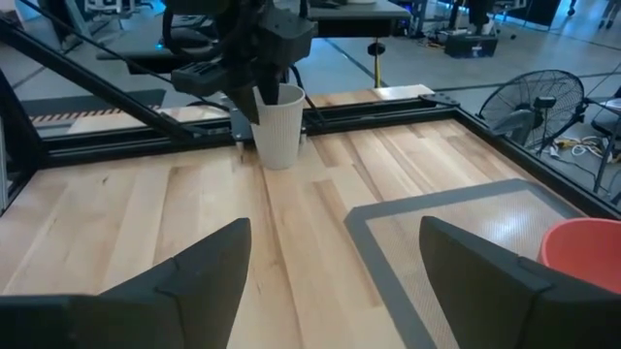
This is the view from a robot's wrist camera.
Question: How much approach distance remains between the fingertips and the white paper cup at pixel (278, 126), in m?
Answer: 0.326 m.

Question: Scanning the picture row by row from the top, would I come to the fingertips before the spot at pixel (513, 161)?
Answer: No.

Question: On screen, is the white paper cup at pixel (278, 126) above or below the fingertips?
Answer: Above.

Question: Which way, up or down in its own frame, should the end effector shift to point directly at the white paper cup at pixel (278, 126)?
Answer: Down.

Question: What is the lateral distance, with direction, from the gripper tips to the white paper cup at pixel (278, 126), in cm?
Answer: 5.0 cm left.

